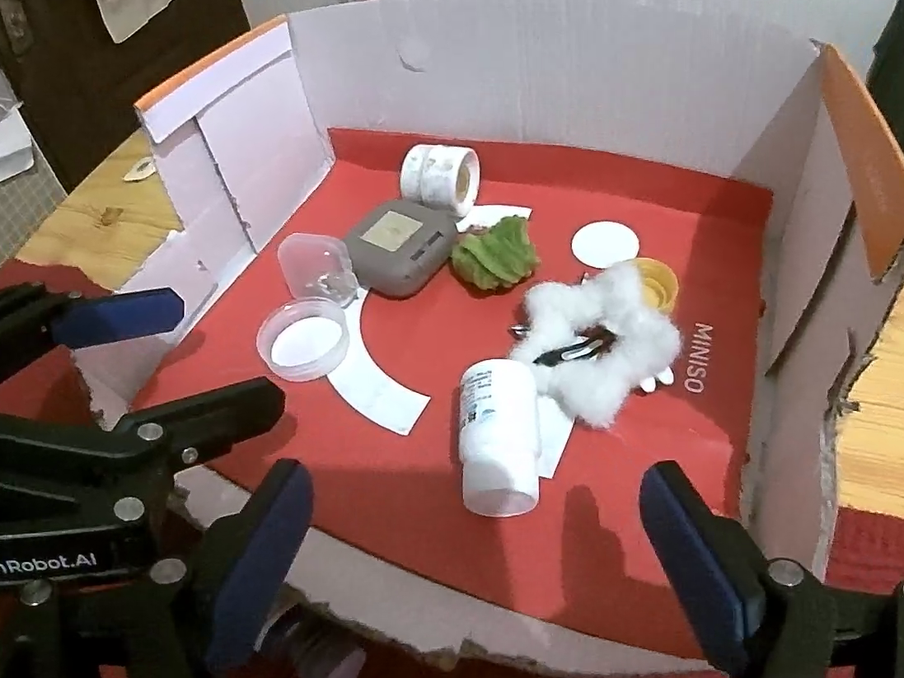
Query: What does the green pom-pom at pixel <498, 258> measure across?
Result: 3.5 cm
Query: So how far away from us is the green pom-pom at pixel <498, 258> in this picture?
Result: 21.0 cm
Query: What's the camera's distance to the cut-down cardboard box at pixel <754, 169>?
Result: 20.2 cm
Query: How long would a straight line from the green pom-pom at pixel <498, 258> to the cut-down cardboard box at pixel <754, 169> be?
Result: 12.8 cm
